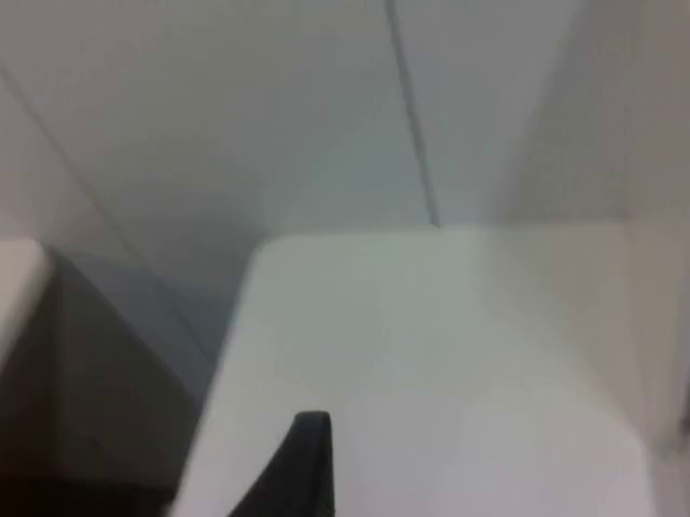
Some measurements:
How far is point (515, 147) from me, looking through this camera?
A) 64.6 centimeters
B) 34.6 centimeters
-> A)
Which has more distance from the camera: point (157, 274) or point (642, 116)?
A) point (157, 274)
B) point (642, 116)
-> A)
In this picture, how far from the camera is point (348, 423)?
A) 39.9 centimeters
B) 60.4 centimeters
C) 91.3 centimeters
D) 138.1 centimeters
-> B)
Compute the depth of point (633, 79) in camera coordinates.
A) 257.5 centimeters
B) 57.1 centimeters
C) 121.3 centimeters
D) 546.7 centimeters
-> B)
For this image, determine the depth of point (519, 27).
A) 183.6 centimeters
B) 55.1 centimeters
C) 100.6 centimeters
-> B)
